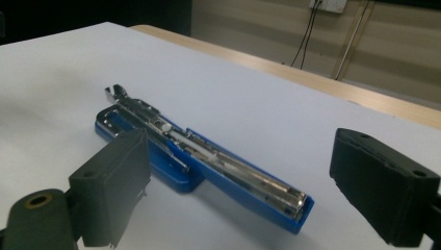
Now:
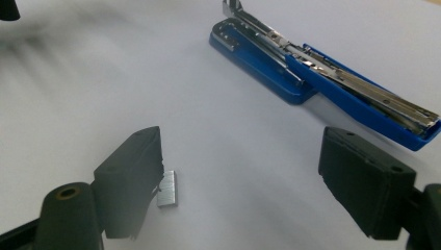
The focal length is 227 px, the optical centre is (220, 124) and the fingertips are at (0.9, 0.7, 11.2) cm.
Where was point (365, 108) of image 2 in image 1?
[246, 193]
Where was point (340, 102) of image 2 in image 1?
[224, 188]
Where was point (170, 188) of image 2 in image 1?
out of view
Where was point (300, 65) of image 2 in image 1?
[181, 151]
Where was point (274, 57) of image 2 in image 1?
[158, 144]
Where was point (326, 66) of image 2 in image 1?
[207, 150]
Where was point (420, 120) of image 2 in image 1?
[291, 201]
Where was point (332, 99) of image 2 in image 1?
[217, 185]
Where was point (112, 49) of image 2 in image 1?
out of view
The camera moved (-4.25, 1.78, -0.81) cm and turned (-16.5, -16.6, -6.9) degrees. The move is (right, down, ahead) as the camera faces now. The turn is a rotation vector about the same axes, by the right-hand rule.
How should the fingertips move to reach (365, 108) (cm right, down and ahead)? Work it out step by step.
Same point in image 1: (246, 193)
Lens distortion: small
Without the rotation = (246, 193) rotated by (16.5, 16.6, 6.9) degrees = (309, 135)
Disparity in x = 309 − 365 = -56 px
Pixels from centre = 309 − 220 = 89 px
Depth = (focal length × move right − pixels from centre × move ahead) ÷ disparity = (227 × (-4.25) − 89 × (-0.81)) ÷ (-56) = (-964.75 − (-72.09)) ÷ (-56) = -892.66 ÷ (-56) = 15.9 cm
Right of the camera = (x − centre x) × depth ÷ focal length = (365 − 220) × 15.9 ÷ 227 = 10.2 cm
Down from the camera = (y − centre y) × depth ÷ focal length = (108 − 124) × 15.9 ÷ 227 = -1.1 cm
Offset = (right, down, depth) − fingertips = (10.2, -1.1, 15.9) − (0.9, 0.7, 11.2) = (9.3, -1.8, 4.7) cm
Between the fingers? no
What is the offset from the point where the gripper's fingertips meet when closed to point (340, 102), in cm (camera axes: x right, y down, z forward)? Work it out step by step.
Same point in image 1: (224, 188)
Lens distortion: small
Without the rotation = (224, 188) rotated by (16.5, 16.6, 6.9) degrees = (287, 126)
Disparity in x = 287 − 340 = -53 px
Pixels from centre = 287 − 220 = 67 px
Depth = (focal length × move right − pixels from centre × move ahead) ÷ disparity = (227 × (-4.25) − 67 × (-0.81)) ÷ (-53) = (-964.75 − (-54.27)) ÷ (-53) = -910.48 ÷ (-53) = 17.2 cm
Right of the camera = (x − centre x) × depth ÷ focal length = (340 − 220) × 17.2 ÷ 227 = 9.1 cm
Down from the camera = (y − centre y) × depth ÷ focal length = (102 − 124) × 17.2 ÷ 227 = -1.7 cm
Offset = (right, down, depth) − fingertips = (9.1, -1.7, 17.2) − (0.9, 0.7, 11.2) = (8.2, -2.4, 6.0) cm
Between the fingers? no
